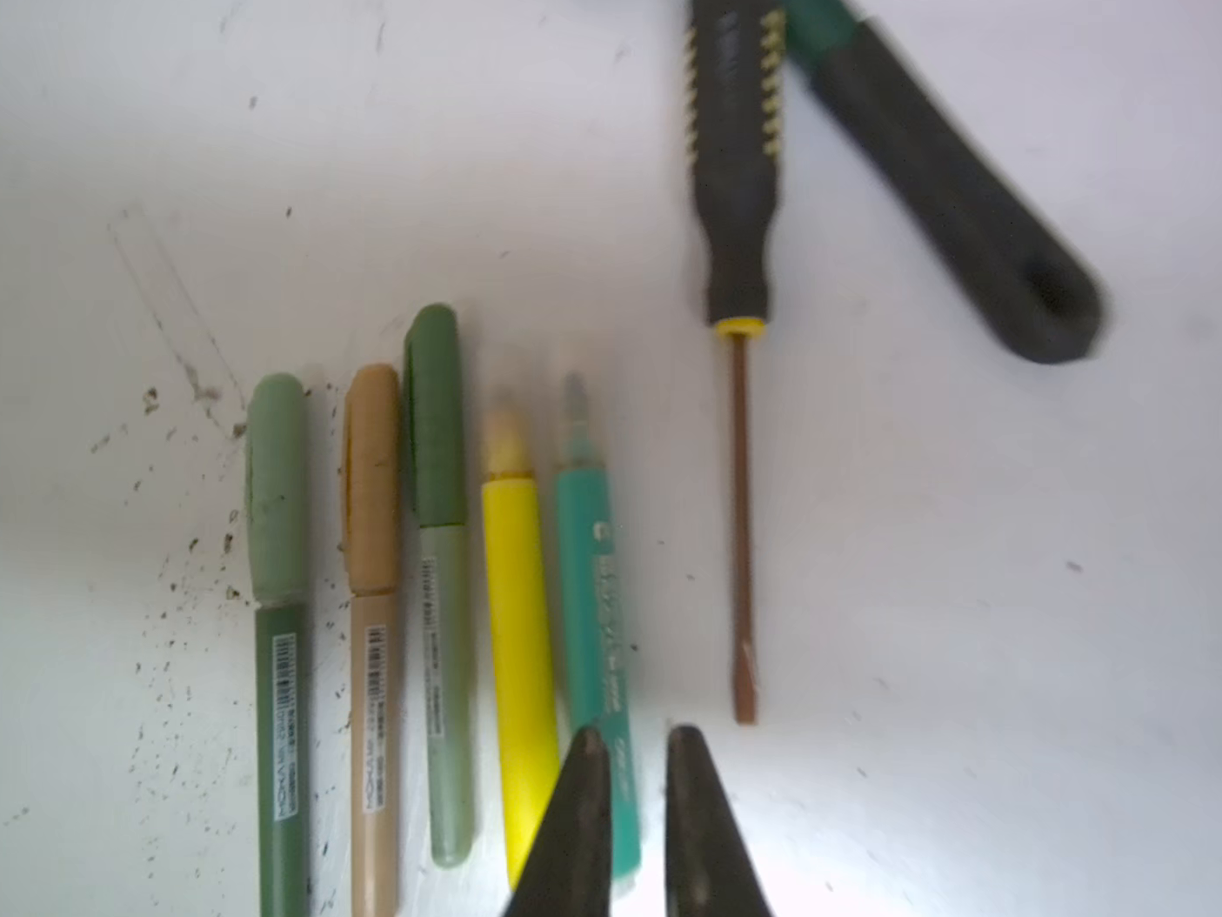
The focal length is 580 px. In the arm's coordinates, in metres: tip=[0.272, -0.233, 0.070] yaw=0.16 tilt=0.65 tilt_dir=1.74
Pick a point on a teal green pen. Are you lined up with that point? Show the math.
Teal green pen: pixel (589, 596)
Going straight down, the gripper lands at: (638, 681)
Gap right in the image: about -0.013 m
Gap up in the image: about 0.021 m
Image right, in the arm's axes = (cos(yaw), sin(yaw)) = (cos(0.16), sin(0.16)) = (0.987, 0.159)
Image up, in the arm's axes = (-sin(yaw), cos(yaw)) = (-0.159, 0.987)
Move = gap right * image right + gap up * image up = -0.013 * (0.987, 0.159) + 0.021 * (-0.159, 0.987) = (-0.016, 0.019) m
Goal = tip + move = (0.272, -0.233) + (-0.016, 0.019) = (0.256, -0.214) m
Distance to move = sqrt((-0.016)^2 + 0.019^2) = 0.025 m
Lined up (within 0.02 m)? 0.025 >= 0.02, so no
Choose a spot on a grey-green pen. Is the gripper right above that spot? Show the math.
Grey-green pen: pixel (449, 697)
Going straight down, the gripper lands at: (638, 681)
Gap right in the image: about -0.049 m
Gap up in the image: about -0.002 m
Image right, in the arm's axes = (cos(yaw), sin(yaw)) = (cos(0.16), sin(0.16)) = (0.987, 0.159)
Image up, in the arm's axes = (-sin(yaw), cos(yaw)) = (-0.159, 0.987)
Move = gap right * image right + gap up * image up = -0.049 * (0.987, 0.159) + (-0.002) * (-0.159, 0.987) = (-0.048, -0.010) m
Goal = tip + move = (0.272, -0.233) + (-0.048, -0.010) = (0.224, -0.243) m
Distance to move = sqrt((-0.048)^2 + (-0.010)^2) = 0.049 m
Lined up (within 0.02 m)? 0.049 >= 0.02, so no
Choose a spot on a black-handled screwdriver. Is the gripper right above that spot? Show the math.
Black-handled screwdriver: pixel (735, 181)
Going straight down, the gripper lands at: (638, 681)
Gap right in the image: about 0.026 m
Gap up in the image: about 0.119 m
Image right, in the arm's axes = (cos(yaw), sin(yaw)) = (cos(0.16), sin(0.16)) = (0.987, 0.159)
Image up, in the arm's axes = (-sin(yaw), cos(yaw)) = (-0.159, 0.987)
Move = gap right * image right + gap up * image up = 0.026 * (0.987, 0.159) + 0.119 * (-0.159, 0.987) = (0.007, 0.122) m
Goal = tip + move = (0.272, -0.233) + (0.007, 0.122) = (0.279, -0.111) m
Distance to move = sqrt(0.007^2 + 0.122^2) = 0.122 m
Lined up (within 0.02 m)? 0.122 >= 0.02, so no
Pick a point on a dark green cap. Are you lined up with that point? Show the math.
Dark green cap: pixel (435, 417)
Going straight down, the gripper lands at: (638, 681)
Gap right in the image: about -0.054 m
Gap up in the image: about 0.065 m
Image right, in the arm's axes = (cos(yaw), sin(yaw)) = (cos(0.16), sin(0.16)) = (0.987, 0.159)
Image up, in the arm's axes = (-sin(yaw), cos(yaw)) = (-0.159, 0.987)
Move = gap right * image right + gap up * image up = -0.054 * (0.987, 0.159) + 0.065 * (-0.159, 0.987) = (-0.064, 0.056) m
Goal = tip + move = (0.272, -0.233) + (-0.064, 0.056) = (0.208, -0.177) m
Distance to move = sqrt((-0.064)^2 + 0.056^2) = 0.085 m
Lined up (within 0.02 m)? 0.085 >= 0.02, so no
